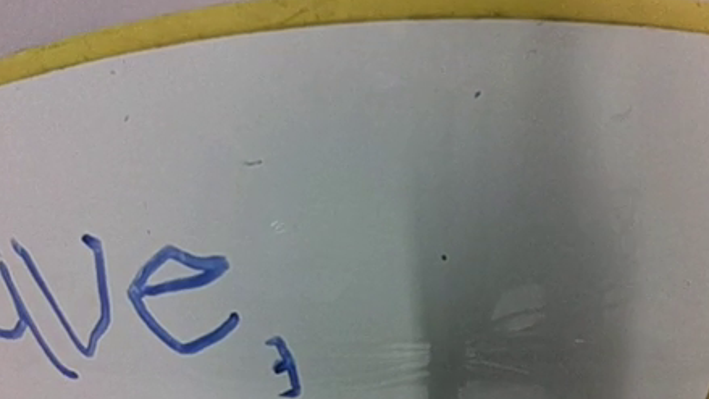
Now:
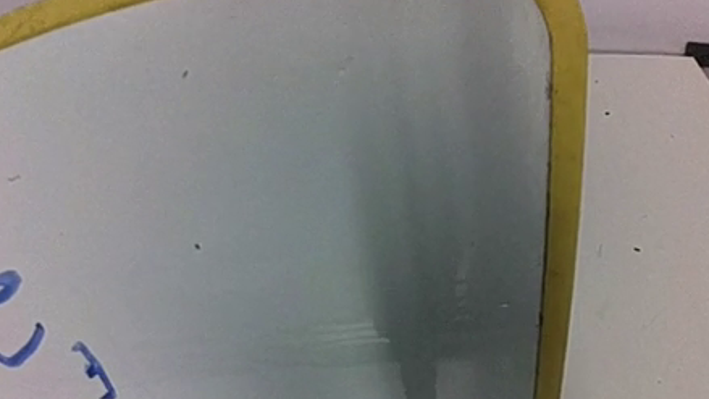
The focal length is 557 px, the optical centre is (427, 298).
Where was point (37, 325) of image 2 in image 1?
[232, 314]
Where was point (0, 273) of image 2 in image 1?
[204, 257]
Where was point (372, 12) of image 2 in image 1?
[654, 73]
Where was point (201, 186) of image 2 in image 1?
[463, 201]
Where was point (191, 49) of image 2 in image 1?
[487, 72]
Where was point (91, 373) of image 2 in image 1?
[279, 369]
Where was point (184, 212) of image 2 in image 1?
[439, 223]
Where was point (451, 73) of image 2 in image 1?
[705, 137]
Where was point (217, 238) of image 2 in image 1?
[464, 252]
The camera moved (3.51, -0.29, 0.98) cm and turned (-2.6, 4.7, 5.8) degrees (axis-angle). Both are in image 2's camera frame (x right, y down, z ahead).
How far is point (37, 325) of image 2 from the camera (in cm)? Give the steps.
In image 1: (232, 314)
Lens distortion: too large to triangulate
Depth by eye ≈ 10.3 cm
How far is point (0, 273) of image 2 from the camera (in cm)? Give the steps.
In image 1: (204, 257)
Lens distortion: too large to triangulate
Depth by eye ≈ 9.5 cm
